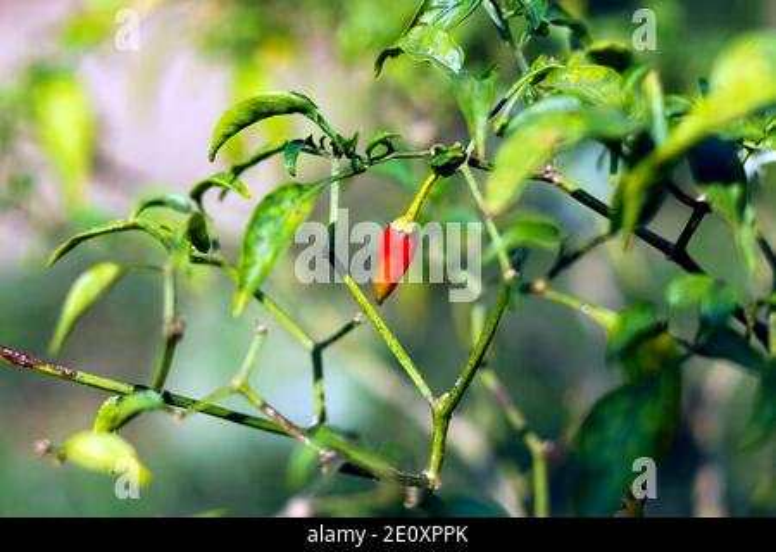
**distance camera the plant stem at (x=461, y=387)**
42.2 centimeters

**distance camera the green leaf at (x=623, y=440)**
43.1 centimeters

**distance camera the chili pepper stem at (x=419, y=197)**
43.2 centimeters

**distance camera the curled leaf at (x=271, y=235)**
40.7 centimeters

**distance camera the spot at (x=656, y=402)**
43.2 centimeters

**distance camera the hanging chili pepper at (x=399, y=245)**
45.6 centimeters

